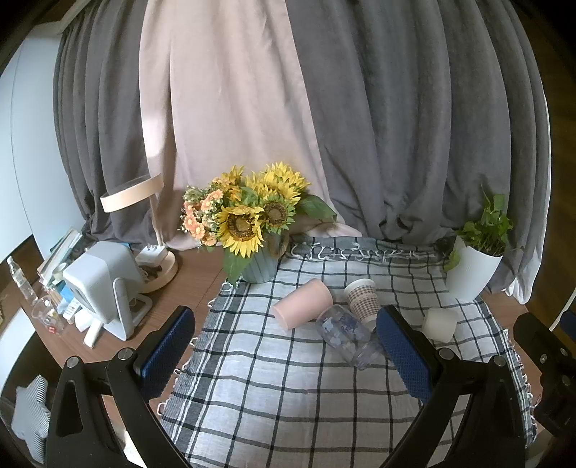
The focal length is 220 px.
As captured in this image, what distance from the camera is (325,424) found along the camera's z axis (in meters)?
0.248

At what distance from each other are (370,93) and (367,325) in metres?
0.487

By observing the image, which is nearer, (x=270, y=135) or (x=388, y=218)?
(x=270, y=135)

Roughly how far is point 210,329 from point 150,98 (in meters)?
0.637

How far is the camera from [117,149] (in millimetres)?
517

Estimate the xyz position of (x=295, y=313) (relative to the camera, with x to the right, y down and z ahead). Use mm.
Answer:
(20, 128, 397)

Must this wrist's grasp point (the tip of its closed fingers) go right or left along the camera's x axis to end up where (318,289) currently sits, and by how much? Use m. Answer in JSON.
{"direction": "right", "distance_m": 0.063}

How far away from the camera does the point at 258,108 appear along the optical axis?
450 millimetres

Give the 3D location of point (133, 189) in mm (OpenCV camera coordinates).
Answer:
(-330, -117, 387)

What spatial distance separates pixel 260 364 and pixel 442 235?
0.616m

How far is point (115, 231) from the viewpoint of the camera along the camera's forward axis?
676mm

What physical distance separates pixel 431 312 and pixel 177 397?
0.495m

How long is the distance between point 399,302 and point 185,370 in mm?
476

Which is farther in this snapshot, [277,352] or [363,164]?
[363,164]

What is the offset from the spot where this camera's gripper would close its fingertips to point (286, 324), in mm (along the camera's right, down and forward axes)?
(2, 115, 264)

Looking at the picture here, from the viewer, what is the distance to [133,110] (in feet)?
1.564

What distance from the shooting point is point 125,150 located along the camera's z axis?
532mm

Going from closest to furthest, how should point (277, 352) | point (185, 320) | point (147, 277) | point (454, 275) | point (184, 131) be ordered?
point (185, 320), point (277, 352), point (454, 275), point (184, 131), point (147, 277)

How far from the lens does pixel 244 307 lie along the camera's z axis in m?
0.475

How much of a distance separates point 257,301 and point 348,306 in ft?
0.673

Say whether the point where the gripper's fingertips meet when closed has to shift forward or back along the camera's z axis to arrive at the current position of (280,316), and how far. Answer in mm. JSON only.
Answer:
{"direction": "forward", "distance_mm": 262}

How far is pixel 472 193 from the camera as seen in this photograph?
42.7cm

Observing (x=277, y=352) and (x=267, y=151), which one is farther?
(x=267, y=151)

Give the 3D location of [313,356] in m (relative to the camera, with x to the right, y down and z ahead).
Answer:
(0.051, 0.203, 0.361)

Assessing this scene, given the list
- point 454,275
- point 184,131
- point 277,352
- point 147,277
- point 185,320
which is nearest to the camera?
point 185,320

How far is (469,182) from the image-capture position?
0.411 metres

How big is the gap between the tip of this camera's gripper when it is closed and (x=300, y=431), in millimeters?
271
